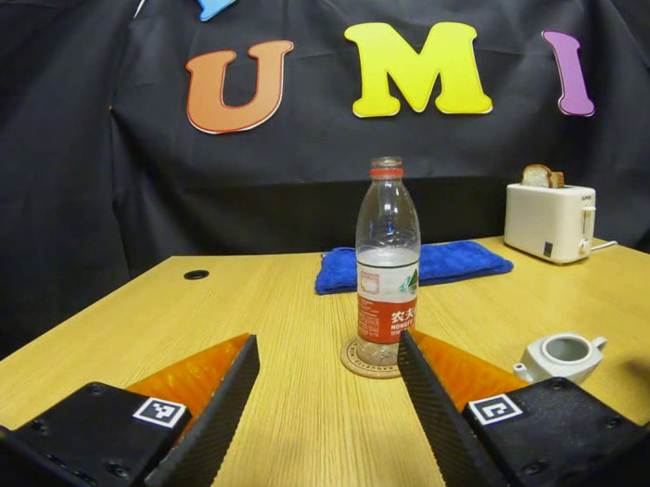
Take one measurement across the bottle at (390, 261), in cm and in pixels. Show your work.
True size: about 5.3 cm
Opposite edges: (357, 261), (418, 261)
Size in the image = 418 - 357 = 61 px
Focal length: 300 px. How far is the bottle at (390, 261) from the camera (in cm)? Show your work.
Distance = focal length * true size / size in the image = 300 * 5.3 / 61 = 26.1 cm
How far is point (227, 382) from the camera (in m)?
0.09
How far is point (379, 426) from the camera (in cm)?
16.4
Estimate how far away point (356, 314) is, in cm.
36.2
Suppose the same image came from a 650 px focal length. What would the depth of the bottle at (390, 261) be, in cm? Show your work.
Distance = focal length * true size / size in the image = 650 * 5.3 / 61 = 56.5 cm
